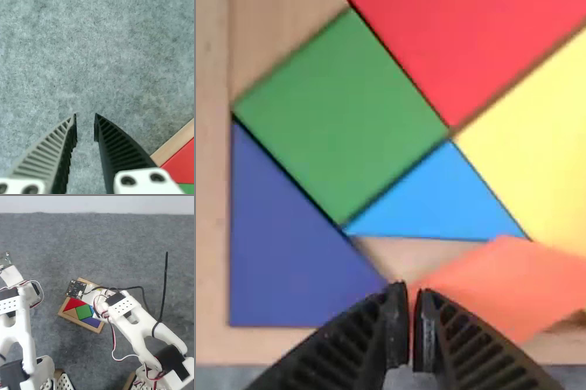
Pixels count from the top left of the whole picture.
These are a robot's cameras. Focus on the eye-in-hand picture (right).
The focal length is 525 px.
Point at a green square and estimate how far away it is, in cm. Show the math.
Pixel: (341, 113)
Edges: (289, 57), (393, 182)
Size in the image = √((393 - 289)² + (182 - 57)²) = 163 px
Real size ≈ 3.6 cm
Depth = focal length · real size / size in the image = 525 · 3.6 / 163 = 11.6 cm
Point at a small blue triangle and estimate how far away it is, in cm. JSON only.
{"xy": [434, 201], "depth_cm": 13.0}
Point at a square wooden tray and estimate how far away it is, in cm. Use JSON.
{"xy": [205, 172], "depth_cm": 11.9}
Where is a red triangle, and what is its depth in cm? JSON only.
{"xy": [475, 9], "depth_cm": 12.2}
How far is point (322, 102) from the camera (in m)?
0.12
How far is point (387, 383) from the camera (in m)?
0.15
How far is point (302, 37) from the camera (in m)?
0.12
